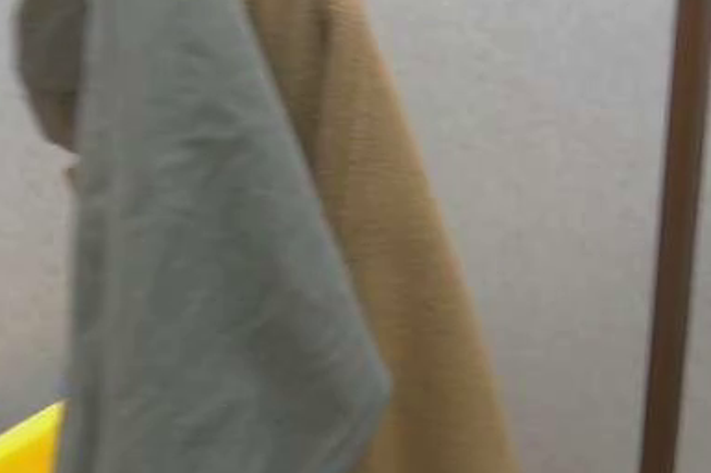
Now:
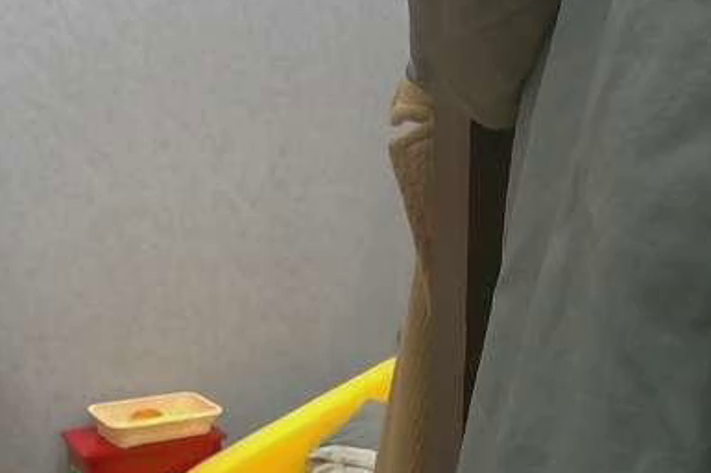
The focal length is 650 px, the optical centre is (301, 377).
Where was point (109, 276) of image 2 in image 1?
out of view
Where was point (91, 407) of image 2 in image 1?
out of view
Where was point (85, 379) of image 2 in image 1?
out of view
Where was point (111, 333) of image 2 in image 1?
out of view
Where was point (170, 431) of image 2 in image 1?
out of view
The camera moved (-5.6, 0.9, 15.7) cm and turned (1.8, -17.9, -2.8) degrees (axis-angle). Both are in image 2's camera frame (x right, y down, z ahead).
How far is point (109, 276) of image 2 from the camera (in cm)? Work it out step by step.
In image 1: out of view, so can't triangulate
Depth ≈ 144.3 cm
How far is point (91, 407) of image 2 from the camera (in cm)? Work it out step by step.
In image 1: out of view, so can't triangulate
Depth ≈ 144.8 cm
